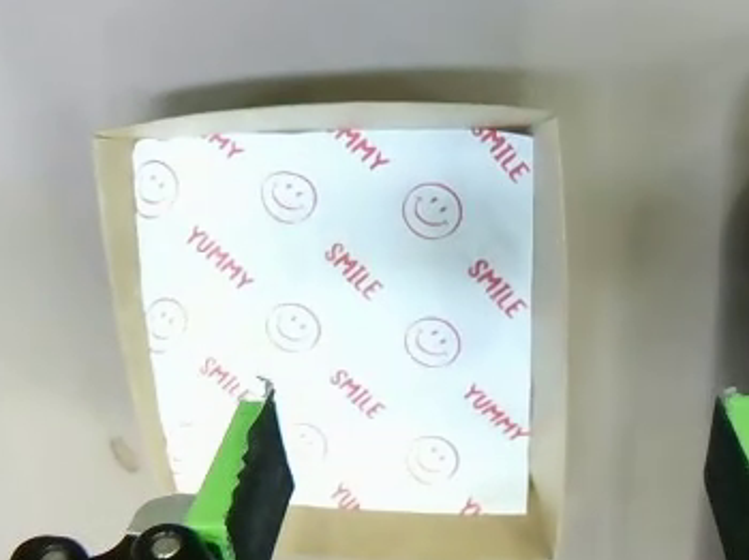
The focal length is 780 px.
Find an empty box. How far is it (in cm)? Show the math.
Location: (330, 293)
Opposite edges: (121, 346), (564, 330)
Size in the image = √((564 - 121)² + (346 - 330)²) = 443 px
True size ≈ 13.9 cm
Distance = focal length · true size / size in the image = 780 · 13.9 / 443 = 24.5 cm
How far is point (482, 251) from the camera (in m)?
0.233
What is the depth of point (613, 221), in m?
0.231
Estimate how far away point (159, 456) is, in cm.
23.7
